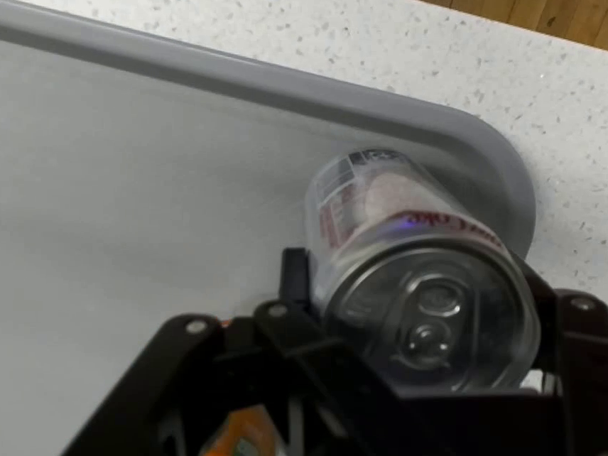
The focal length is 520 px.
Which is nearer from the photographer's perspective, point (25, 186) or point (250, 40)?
point (250, 40)

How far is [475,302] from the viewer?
0.441 ft

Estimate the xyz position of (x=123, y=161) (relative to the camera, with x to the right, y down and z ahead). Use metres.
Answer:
(-0.090, -0.033, 0.258)

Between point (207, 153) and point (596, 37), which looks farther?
point (596, 37)

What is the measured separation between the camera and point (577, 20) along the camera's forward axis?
1012 millimetres

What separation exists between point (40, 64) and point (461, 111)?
0.196 m

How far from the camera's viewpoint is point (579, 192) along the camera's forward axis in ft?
0.832

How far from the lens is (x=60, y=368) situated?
0.999 feet

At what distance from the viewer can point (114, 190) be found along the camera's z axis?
26.3 centimetres

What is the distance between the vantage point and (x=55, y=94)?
9.76 inches

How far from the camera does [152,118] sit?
0.250 meters

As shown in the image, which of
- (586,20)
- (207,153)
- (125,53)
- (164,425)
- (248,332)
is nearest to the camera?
(164,425)

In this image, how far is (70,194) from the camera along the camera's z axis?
26.5 cm

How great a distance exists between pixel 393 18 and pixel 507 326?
15.2cm

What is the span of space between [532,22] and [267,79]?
38.42 inches

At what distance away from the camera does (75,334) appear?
0.296m

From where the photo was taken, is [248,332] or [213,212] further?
[213,212]

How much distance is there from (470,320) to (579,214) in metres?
0.156

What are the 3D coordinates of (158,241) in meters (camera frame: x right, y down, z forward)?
(-0.076, 0.007, 0.272)

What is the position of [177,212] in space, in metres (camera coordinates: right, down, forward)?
(-0.065, -0.008, 0.266)

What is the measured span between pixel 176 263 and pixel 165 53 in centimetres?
10.7

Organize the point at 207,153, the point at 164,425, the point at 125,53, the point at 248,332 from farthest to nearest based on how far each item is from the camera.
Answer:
1. the point at 207,153
2. the point at 125,53
3. the point at 248,332
4. the point at 164,425

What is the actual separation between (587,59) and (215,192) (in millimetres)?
183
